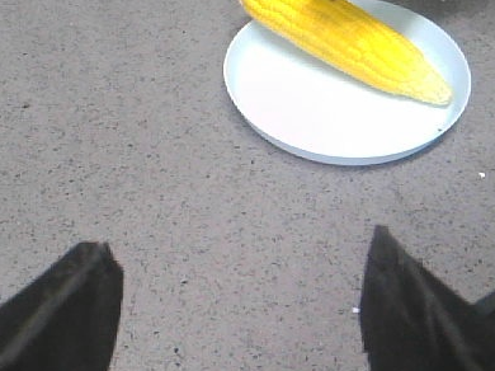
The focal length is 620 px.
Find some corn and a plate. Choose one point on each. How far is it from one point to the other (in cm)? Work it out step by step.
Corn: pixel (326, 27), depth ≈ 45.8 cm
Plate: pixel (301, 103), depth ≈ 46.2 cm
Gap across the image ≈ 5.8 cm
Depth gap = 46.2 - 45.8 = 0.4 cm
Straight-line distance = √(gap across the image² + depth gap²) = √(5.8² + 0.4²) = 5.8 cm
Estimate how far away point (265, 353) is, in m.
0.34
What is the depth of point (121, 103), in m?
0.47
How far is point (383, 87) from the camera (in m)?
0.46
